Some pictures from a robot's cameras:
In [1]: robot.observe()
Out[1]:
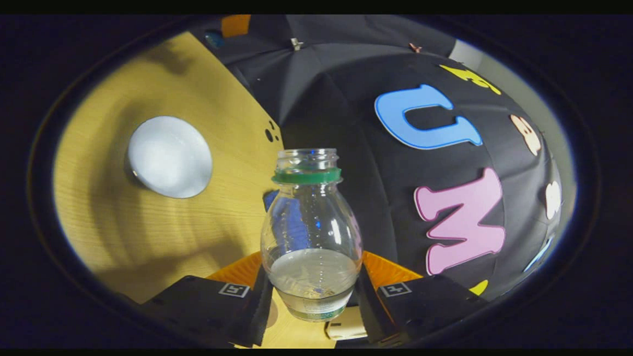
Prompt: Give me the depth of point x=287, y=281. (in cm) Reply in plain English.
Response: About 8.4 cm.

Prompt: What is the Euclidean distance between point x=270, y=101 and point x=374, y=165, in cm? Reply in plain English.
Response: Estimated: 46.1 cm.

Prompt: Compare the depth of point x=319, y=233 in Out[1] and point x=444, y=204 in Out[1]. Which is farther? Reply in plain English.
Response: Point x=444, y=204 in Out[1], by depth.

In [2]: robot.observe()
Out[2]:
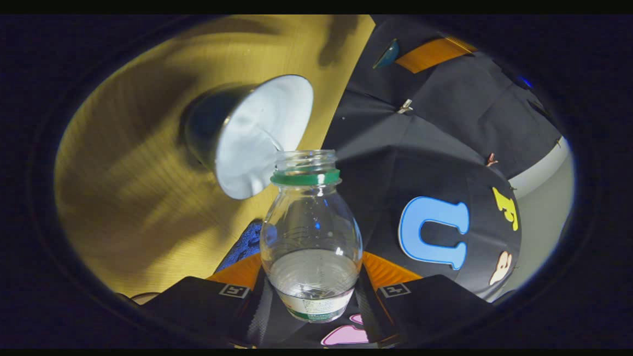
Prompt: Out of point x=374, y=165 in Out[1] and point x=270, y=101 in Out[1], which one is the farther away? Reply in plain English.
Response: The more distant is point x=270, y=101 in Out[1].

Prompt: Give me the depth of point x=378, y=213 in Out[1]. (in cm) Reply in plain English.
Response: 47.0 cm, roughly.

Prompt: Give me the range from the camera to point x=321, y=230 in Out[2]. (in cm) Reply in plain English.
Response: Estimated at 8.7 cm.

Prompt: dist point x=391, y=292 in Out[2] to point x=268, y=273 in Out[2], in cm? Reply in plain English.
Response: My estimate is 7.3 cm.

